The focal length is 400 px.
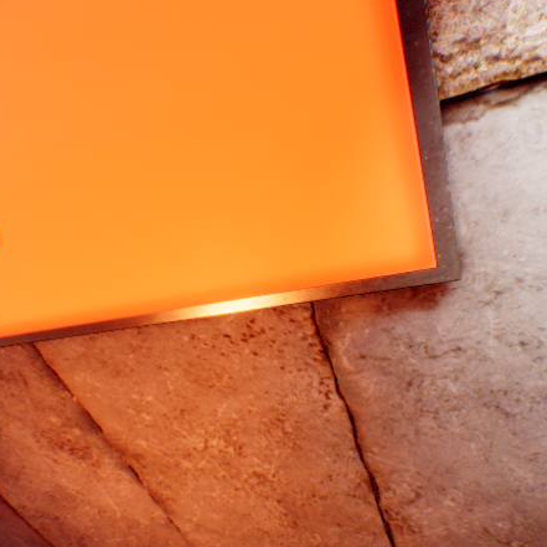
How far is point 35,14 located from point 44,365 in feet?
7.36

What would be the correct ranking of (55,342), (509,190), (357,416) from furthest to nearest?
1. (55,342)
2. (357,416)
3. (509,190)

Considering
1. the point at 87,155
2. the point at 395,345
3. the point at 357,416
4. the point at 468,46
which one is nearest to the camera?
the point at 468,46

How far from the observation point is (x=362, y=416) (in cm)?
242

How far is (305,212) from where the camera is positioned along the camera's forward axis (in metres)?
1.65

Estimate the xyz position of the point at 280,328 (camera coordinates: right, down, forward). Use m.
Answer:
(0.05, 0.31, 2.22)

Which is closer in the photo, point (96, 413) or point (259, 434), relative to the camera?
point (259, 434)

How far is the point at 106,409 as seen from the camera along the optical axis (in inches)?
119

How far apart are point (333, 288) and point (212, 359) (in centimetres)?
104

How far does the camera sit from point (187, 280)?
6.53 ft

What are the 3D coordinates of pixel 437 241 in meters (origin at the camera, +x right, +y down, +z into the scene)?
(0.66, -0.13, 1.58)

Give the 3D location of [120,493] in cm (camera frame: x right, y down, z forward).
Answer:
(-139, 201, 367)

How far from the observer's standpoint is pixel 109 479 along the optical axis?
11.8 ft

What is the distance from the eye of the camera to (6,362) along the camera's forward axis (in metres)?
2.97

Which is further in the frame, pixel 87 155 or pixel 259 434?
pixel 259 434

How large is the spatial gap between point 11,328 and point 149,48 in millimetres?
1941

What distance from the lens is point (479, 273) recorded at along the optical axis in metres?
1.76

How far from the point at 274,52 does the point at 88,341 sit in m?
2.12

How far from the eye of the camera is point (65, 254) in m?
2.09

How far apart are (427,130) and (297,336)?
1.27 metres

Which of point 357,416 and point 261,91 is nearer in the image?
point 261,91

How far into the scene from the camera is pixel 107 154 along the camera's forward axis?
1.73m

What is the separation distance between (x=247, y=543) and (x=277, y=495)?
3.17 ft
